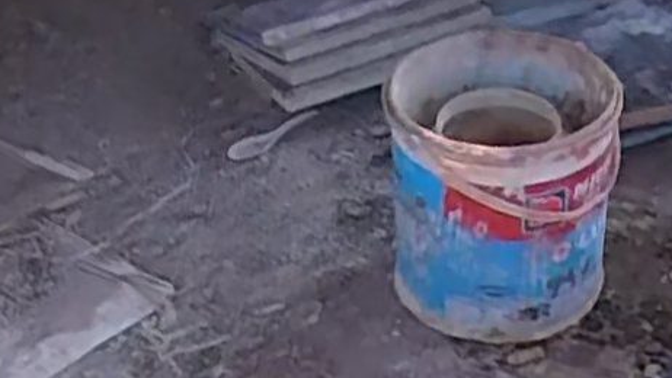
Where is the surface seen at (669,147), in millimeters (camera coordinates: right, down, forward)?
(339, -42, 1021)

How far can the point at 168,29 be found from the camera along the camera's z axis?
1303 mm

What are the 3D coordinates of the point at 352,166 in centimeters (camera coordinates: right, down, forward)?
(1.7, -2.2, 101.7)

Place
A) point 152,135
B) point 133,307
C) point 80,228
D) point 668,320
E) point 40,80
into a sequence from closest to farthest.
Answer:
point 668,320, point 133,307, point 80,228, point 152,135, point 40,80

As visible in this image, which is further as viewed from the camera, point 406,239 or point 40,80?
point 40,80

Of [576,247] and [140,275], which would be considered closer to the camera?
[576,247]

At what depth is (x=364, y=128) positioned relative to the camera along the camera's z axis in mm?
1058

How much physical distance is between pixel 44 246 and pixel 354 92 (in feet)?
1.094

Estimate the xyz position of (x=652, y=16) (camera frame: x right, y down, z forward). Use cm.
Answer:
(37.5, -20.4, 118.9)

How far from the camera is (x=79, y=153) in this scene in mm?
1093

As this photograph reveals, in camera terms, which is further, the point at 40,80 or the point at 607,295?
the point at 40,80

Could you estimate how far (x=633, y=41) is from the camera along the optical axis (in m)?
1.092

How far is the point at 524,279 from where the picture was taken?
774 millimetres

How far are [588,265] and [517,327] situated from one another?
0.078 m

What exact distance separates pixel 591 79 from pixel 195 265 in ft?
1.271

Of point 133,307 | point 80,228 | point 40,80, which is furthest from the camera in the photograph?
point 40,80

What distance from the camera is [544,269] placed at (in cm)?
77.1

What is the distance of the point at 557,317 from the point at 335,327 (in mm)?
181

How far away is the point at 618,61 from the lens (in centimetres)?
106.2

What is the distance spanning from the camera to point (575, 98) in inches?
32.45

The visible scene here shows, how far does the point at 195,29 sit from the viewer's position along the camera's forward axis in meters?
1.264

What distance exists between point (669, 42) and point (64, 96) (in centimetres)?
66.7

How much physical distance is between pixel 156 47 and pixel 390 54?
1.074 ft
